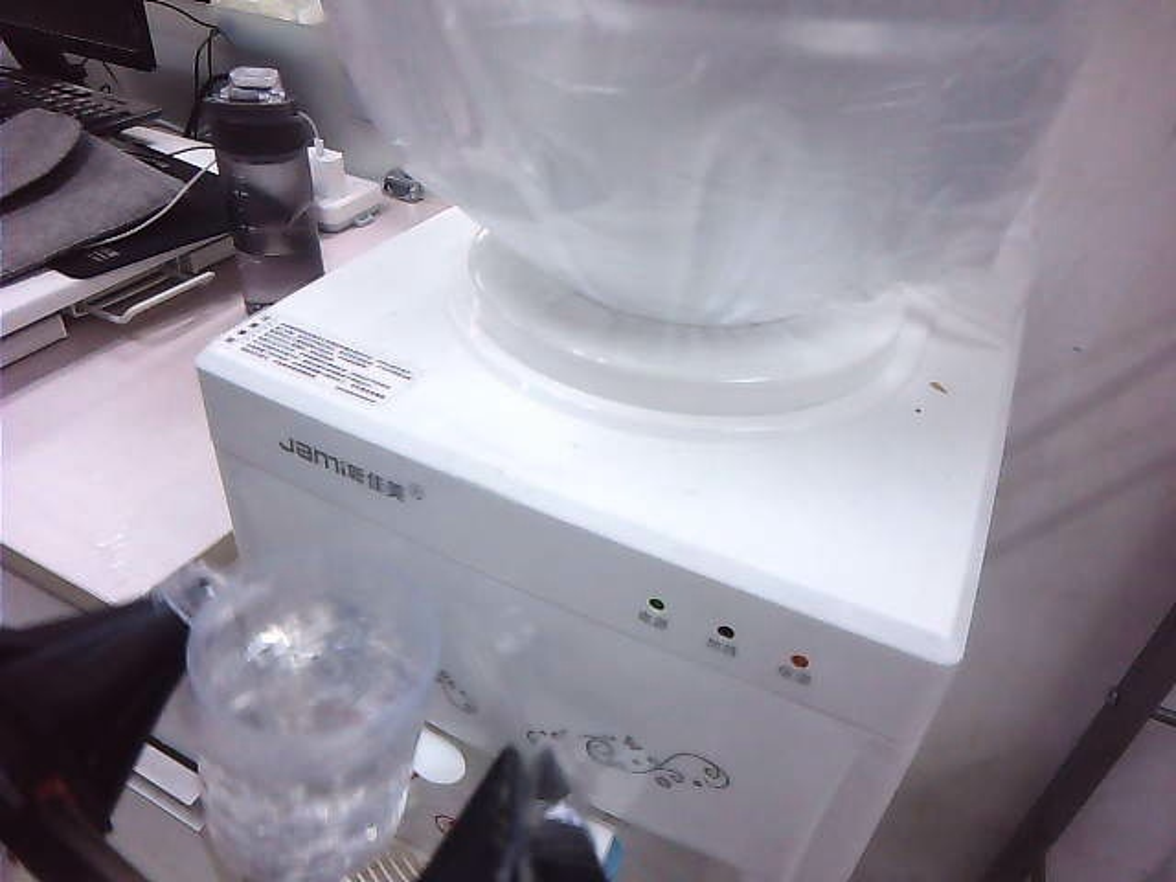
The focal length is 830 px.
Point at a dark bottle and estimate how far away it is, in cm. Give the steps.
Position in the image: (265, 173)
Endpoints: (226, 193), (311, 175)
Size in the image = sqrt((311 - 226)^2 + (193 - 175)^2) = 87 px
True size: about 6.6 cm
Distance from the camera = focal length * true size / size in the image = 830 * 6.6 / 87 = 63.0 cm
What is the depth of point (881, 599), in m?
0.25
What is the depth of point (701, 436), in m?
0.31
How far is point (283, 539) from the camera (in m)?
0.36
